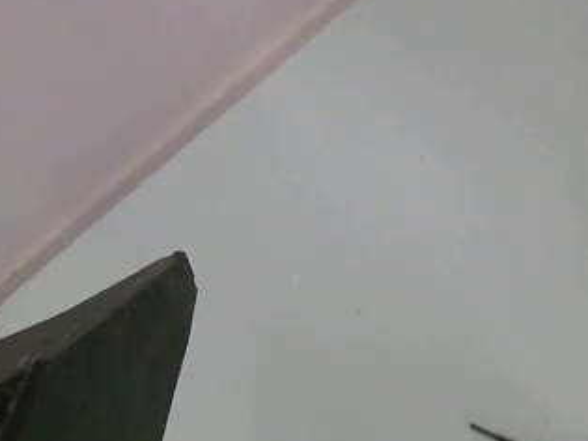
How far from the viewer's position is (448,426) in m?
0.448

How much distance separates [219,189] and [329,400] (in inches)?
8.27

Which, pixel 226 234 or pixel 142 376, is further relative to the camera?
pixel 226 234

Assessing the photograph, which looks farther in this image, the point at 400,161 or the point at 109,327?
the point at 400,161

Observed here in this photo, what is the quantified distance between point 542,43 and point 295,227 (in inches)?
9.32

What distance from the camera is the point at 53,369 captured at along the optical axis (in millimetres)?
99

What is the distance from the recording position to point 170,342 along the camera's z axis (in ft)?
0.466

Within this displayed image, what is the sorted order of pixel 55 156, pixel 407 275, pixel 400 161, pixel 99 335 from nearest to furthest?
pixel 99 335, pixel 407 275, pixel 400 161, pixel 55 156

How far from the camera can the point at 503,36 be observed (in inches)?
21.86

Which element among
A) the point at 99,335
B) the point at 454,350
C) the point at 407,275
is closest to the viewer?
the point at 99,335

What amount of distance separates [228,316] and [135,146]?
194 millimetres

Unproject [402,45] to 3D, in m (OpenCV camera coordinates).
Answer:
(0.090, -0.146, 0.599)

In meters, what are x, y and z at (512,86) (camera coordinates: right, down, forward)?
(0.165, -0.101, 0.532)

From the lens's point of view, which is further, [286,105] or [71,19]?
[286,105]

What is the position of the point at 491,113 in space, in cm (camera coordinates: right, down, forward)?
(14.8, -8.1, 53.0)

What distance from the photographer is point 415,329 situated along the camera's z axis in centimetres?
48.6

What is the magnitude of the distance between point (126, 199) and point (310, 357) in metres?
0.244

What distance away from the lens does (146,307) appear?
0.425 feet

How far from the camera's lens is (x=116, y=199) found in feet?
2.193

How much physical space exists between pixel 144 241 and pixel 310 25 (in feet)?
0.779

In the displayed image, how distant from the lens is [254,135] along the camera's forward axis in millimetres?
628

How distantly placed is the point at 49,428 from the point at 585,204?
432 millimetres

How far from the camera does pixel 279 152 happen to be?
607 millimetres
